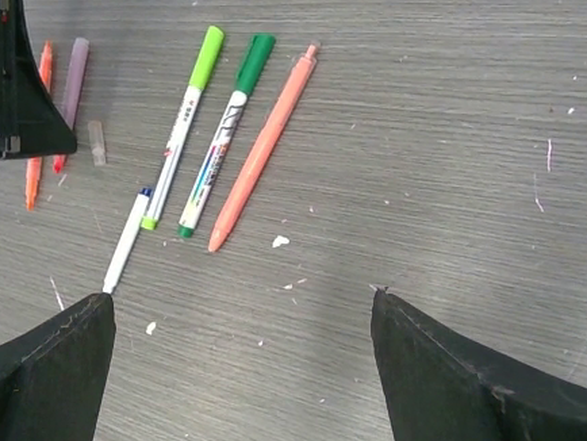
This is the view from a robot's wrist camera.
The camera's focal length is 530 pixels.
1. The lime-green cap near column 213, row 43 is where the orange-red pen near column 34, row 188 has to end up. Which way does it move, left or right?
right
2. Horizontally, is the pink pen near column 80, row 49 to the left or right of the gripper in the frame?
left
3. If the gripper were moved 20 cm forward, would its fingertips pass beyond the pink pen near column 80, row 49? Write 1 for yes and 0 for no.
0
